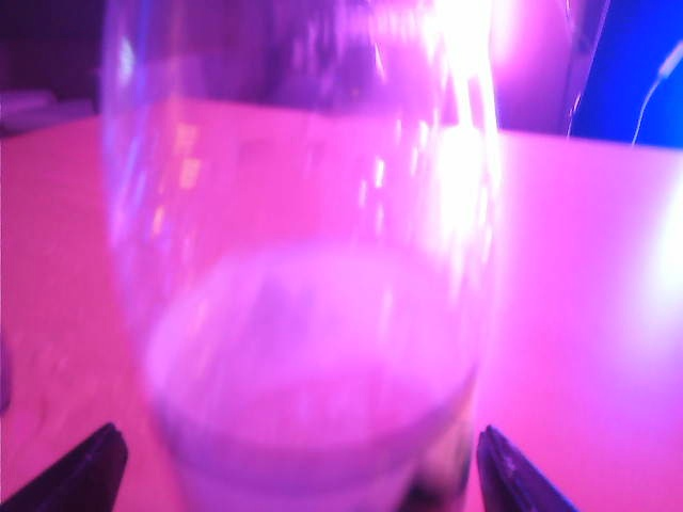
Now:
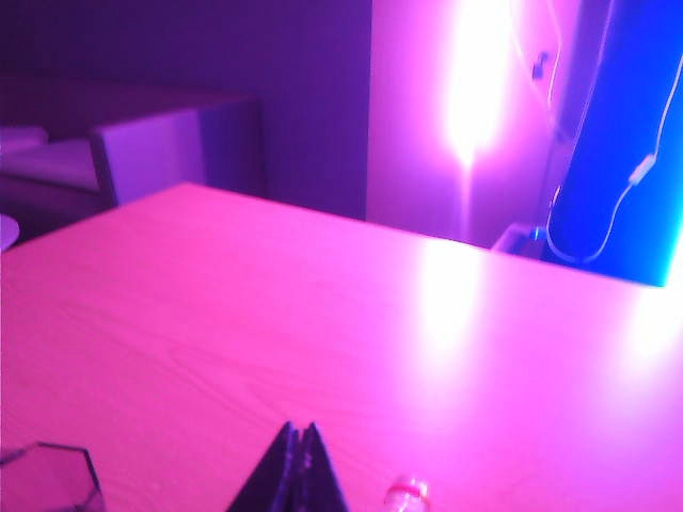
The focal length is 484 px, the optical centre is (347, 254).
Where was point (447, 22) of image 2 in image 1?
out of view
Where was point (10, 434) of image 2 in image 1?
out of view
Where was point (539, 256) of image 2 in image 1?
hidden
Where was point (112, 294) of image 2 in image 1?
[73, 172]
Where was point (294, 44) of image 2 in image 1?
out of view
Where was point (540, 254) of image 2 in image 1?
hidden
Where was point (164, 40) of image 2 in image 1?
out of view
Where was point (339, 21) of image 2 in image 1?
out of view
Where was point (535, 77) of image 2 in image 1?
out of view
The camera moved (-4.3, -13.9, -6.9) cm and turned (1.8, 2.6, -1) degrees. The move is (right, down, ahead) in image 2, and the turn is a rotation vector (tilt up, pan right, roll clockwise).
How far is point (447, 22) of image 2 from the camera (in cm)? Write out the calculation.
In image 1: out of view, so can't triangulate
Depth by eye ~ 118.9 cm
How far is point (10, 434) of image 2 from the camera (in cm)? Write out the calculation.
In image 1: out of view, so can't triangulate
Depth by eye ~ 43.0 cm
